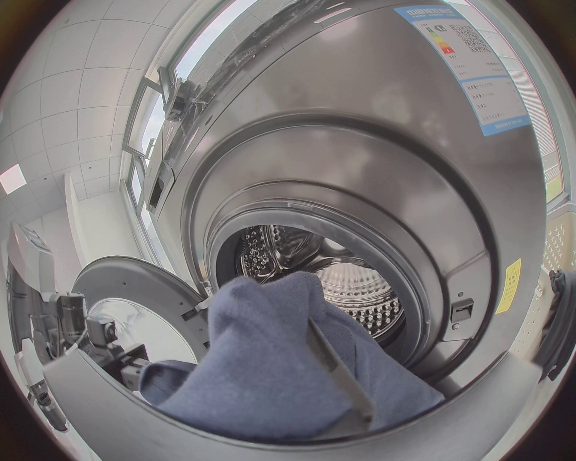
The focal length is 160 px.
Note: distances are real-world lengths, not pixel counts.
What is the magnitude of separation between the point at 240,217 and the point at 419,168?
160 mm

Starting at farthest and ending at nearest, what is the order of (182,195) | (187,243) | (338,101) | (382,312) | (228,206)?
(382,312) > (187,243) > (182,195) > (228,206) > (338,101)

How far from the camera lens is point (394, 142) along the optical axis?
0.078 meters

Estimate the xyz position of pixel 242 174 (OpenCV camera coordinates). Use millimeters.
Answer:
(-46, -56, 148)

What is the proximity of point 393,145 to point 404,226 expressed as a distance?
0.186 ft

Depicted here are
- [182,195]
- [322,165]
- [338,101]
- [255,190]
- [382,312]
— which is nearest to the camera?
[338,101]

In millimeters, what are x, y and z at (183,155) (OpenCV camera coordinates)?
(-138, -98, 168)

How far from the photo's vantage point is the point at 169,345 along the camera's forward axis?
0.705ft

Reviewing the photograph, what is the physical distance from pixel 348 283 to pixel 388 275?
1.275 feet

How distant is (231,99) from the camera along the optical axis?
11.1 centimetres

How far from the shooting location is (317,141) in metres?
0.102

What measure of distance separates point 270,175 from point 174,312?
31.5 cm

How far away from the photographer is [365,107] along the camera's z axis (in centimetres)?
7.5

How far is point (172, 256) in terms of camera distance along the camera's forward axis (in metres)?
0.326

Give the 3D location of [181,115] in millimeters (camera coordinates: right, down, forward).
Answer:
(-131, -139, 139)

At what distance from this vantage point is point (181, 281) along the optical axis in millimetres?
269

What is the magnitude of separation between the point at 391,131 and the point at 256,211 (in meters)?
0.126

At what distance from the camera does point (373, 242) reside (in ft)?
0.349

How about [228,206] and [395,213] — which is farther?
[228,206]

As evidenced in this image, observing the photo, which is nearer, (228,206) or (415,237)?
(415,237)

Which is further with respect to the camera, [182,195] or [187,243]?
[187,243]

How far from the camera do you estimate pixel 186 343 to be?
9.51 inches

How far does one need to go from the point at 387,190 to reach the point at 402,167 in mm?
18
